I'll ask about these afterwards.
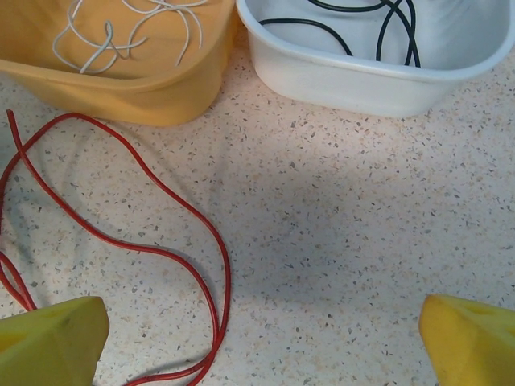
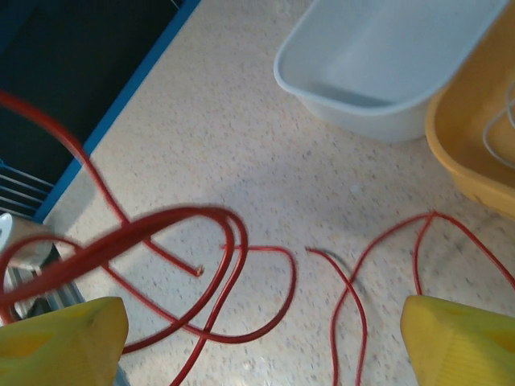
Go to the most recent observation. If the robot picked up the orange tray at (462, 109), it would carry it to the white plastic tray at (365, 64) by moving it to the left in the frame.
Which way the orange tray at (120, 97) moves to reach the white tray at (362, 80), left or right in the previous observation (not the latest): right.
